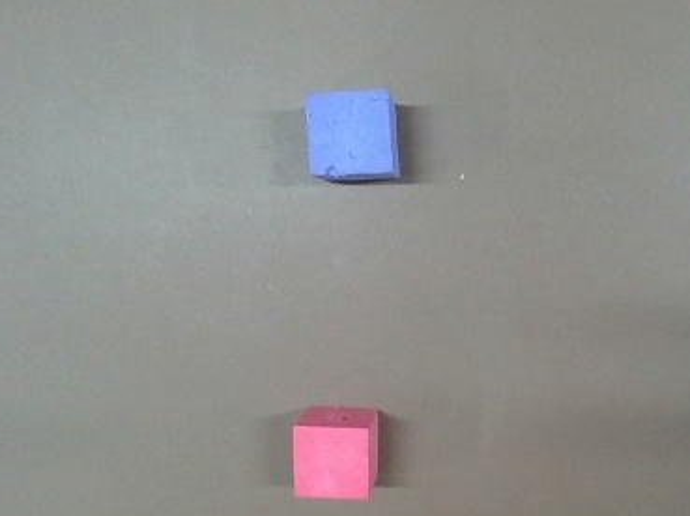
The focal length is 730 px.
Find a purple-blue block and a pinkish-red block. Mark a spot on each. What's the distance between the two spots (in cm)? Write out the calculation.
Purple-blue block: pixel (350, 124), depth ≈ 52.3 cm
Pinkish-red block: pixel (333, 438), depth ≈ 56.5 cm
Difference across the image ≈ 23.2 cm
Depth difference = 56.5 − 52.3 = 4.2 cm
Straight-line distance = √(difference across the image² + depth difference²) = √(23.2² + 4.2²) = 23.6 cm
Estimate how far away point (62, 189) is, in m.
0.593
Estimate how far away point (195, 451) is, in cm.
63.2
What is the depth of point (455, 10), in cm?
56.4
